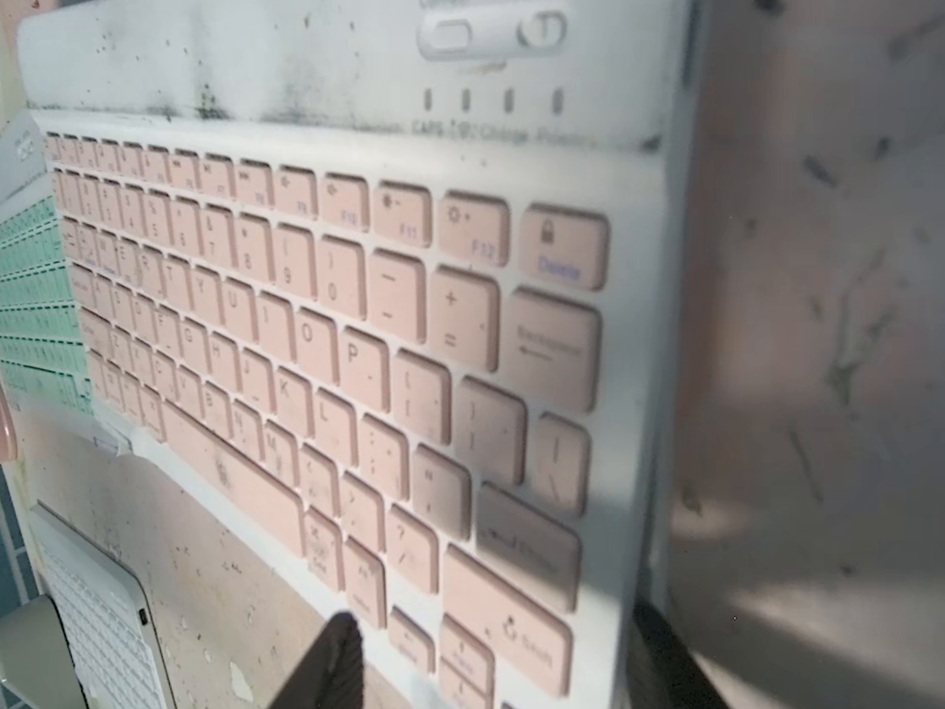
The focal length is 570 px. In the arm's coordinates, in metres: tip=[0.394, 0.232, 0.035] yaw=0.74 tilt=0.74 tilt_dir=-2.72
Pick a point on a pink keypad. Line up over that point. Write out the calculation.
Pink keypad: pixel (327, 326)
Where the gripper would land: (509, 608)
Error right in the image: about -0.048 m
Error up in the image: about 0.040 m
Image right, in the arm's axes = (cos(yaw), sin(yaw)) = (cos(0.74), sin(0.74)) = (0.738, 0.674)
Image up, in the arm's axes = (-sin(yaw), cos(yaw)) = (-0.674, 0.738)
Move = error right * image right + error up * image up = -0.048 * (0.738, 0.674) + 0.040 * (-0.674, 0.738) = (-0.062, -0.003) m
New position = tip + move = (0.394, 0.232) + (-0.062, -0.003) = (0.332, 0.229) m
Length of the move = sqrt((-0.062)^2 + (-0.003)^2) = 0.062 m
Lined up before the move (within 0.02 m)? 0.062 >= 0.02, so no
